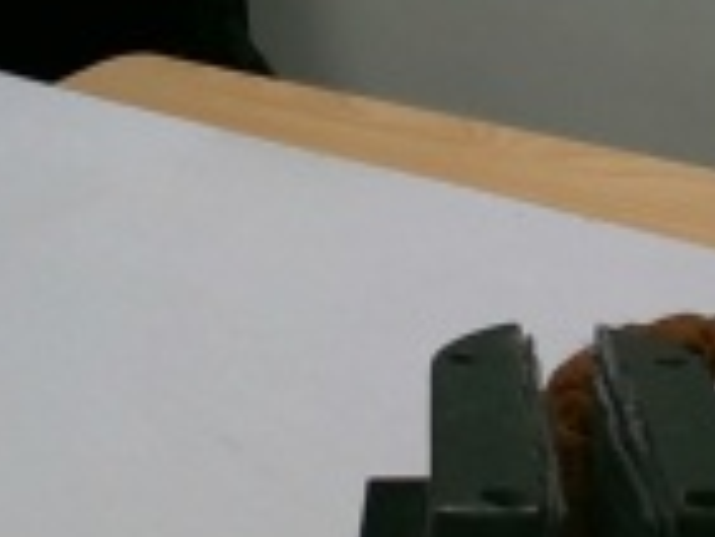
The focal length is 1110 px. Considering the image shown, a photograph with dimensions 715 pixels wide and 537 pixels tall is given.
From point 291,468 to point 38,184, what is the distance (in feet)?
0.858

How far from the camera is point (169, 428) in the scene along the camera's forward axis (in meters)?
0.361

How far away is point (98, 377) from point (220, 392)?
0.157ft

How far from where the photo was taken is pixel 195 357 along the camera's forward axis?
0.394m

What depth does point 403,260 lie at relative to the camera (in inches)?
16.95

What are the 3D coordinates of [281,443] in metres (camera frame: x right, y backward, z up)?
(-0.023, -0.346, -0.055)

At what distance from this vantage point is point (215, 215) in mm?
486

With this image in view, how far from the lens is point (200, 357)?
0.393m

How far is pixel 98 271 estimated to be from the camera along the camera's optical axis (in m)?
0.459

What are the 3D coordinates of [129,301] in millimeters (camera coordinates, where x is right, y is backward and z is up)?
(-86, -435, -13)

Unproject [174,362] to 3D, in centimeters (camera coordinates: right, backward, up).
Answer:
(-6.3, -39.4, -3.3)

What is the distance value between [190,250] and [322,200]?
6.2cm

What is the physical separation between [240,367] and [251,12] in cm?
167.7

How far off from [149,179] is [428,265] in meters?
0.163

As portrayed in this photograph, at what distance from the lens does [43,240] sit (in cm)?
49.0

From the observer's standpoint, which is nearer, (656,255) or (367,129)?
(656,255)

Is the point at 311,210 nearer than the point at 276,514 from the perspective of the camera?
No

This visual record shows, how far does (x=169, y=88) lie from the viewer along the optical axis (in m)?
0.679

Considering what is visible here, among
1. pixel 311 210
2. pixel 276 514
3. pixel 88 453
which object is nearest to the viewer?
pixel 276 514

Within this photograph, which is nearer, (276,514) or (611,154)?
(276,514)

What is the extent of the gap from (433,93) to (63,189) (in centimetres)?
135.9

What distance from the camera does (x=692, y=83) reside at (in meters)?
1.565

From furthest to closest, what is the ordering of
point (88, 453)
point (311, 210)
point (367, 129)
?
point (367, 129) > point (311, 210) > point (88, 453)
